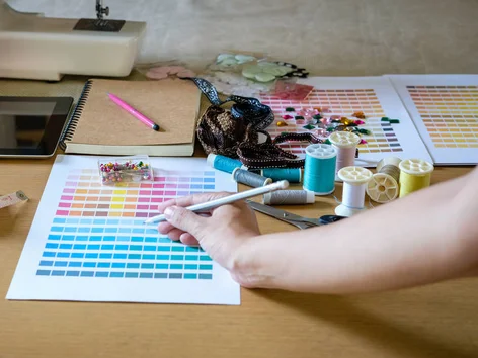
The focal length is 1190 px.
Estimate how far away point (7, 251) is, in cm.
131.5
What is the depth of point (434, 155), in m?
1.478
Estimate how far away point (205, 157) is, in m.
1.499
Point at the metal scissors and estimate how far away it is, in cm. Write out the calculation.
Location: (293, 216)
Endpoints: (246, 202), (344, 218)
Size in pixels = √((344 - 246)² + (218 - 202)²) = 99 px
Real size ≈ 11.3 cm
Distance from the camera = focal length · real size / size in pixels = 1190 · 11.3 / 99 = 135.8 cm
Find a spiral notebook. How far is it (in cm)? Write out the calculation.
Location: (128, 129)
Endpoints: (68, 124), (198, 111)
Size in pixels = √((198 - 68)² + (124 - 111)²) = 131 px
Real size ≈ 17.1 cm
Distance from the camera = focal length · real size / size in pixels = 1190 · 17.1 / 131 = 155.3 cm
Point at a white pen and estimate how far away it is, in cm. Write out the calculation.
Location: (227, 199)
Endpoints: (145, 222), (288, 183)
Size in pixels = √((288 - 145)² + (222 - 183)²) = 148 px
Real size ≈ 16.4 cm
Distance from the camera = focal length · real size / size in pixels = 1190 · 16.4 / 148 = 131.9 cm
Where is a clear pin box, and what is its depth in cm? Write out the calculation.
Location: (126, 170)
Endpoints: (98, 171), (152, 168)
Size in pixels = √((152 - 98)² + (171 - 168)²) = 54 px
Real size ≈ 6.6 cm
Distance from the camera = focal length · real size / size in pixels = 1190 · 6.6 / 54 = 145.4 cm
